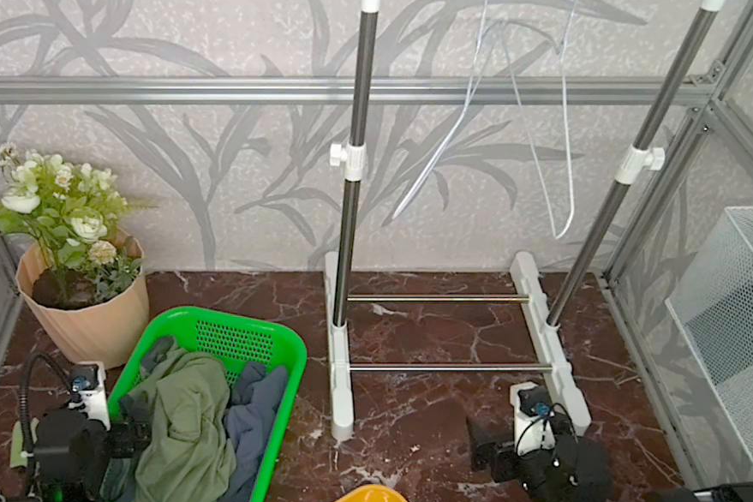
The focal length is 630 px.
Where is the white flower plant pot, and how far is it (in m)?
(81, 265), 0.995 m
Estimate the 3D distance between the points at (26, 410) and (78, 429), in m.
0.06
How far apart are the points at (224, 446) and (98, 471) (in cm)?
17.6
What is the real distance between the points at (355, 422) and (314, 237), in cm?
39.4
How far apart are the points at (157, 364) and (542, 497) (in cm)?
57.3
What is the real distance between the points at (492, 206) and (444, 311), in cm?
21.0
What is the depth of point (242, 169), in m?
1.10
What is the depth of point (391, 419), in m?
1.03
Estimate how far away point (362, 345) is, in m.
1.12
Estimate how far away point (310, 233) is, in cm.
120.6
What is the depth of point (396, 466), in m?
0.97
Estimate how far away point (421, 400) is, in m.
1.05
